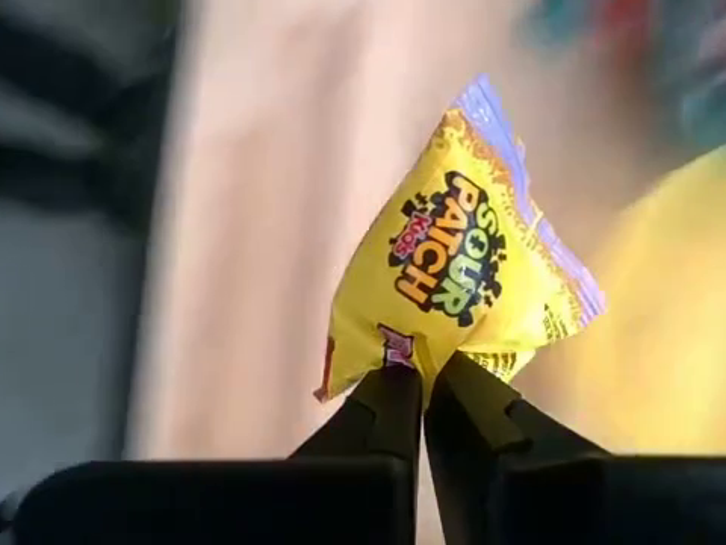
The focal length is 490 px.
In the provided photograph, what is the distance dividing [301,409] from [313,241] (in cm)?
9.4

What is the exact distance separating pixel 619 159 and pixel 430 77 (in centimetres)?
11.0

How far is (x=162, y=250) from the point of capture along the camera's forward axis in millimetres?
283

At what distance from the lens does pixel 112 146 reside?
28.8cm

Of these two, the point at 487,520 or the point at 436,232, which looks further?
the point at 436,232

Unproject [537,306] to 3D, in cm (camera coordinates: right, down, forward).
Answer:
(3.6, 0.7, 10.1)

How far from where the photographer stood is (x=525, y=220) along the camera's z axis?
98mm

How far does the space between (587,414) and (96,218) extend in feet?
0.969

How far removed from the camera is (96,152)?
290mm

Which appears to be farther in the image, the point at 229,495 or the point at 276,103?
the point at 276,103

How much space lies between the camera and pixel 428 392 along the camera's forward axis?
0.278ft

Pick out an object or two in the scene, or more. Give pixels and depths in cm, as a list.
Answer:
- bright yellow packet (457, 261): 9.1 cm

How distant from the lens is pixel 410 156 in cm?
26.8

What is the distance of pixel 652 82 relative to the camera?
0.831 feet

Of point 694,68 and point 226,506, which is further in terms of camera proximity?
point 694,68

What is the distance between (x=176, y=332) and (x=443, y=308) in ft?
0.748

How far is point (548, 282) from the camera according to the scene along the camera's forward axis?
102 mm

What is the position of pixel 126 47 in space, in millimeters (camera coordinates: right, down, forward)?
(-136, -130, 285)
